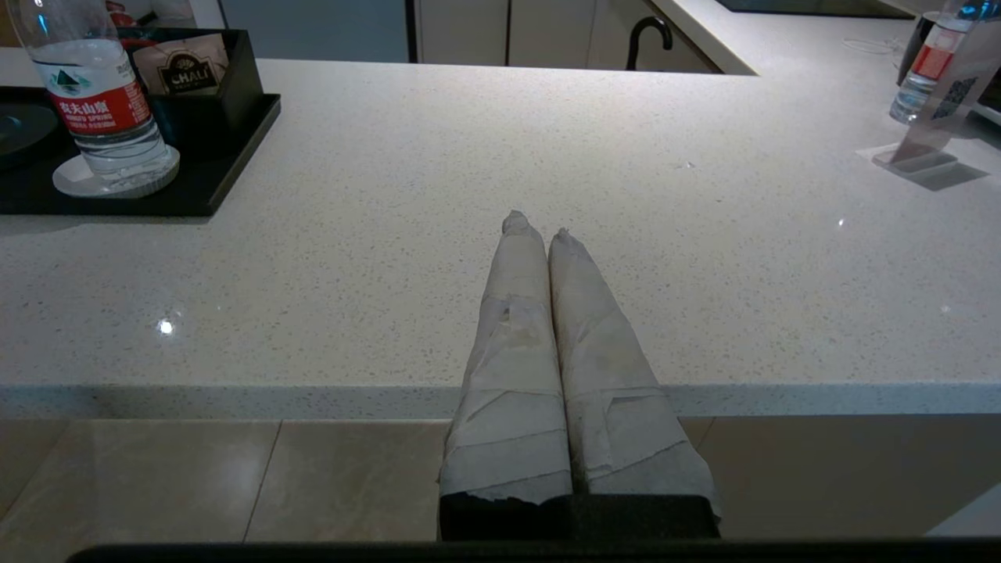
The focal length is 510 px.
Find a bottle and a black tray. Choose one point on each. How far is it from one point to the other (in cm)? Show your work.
Bottle: at (67, 34), depth ≈ 37.9 cm
Black tray: at (192, 196), depth ≈ 46.7 cm
Offset in the image plane ≈ 11.8 cm
Depth offset = 46.7 - 37.9 = 8.8 cm
Total distance = √(offset in the image plane² + depth offset²) = √(11.8² + 8.8²) = 14.7 cm
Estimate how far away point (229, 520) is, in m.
1.098
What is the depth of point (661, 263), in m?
0.433
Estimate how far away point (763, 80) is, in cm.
77.6
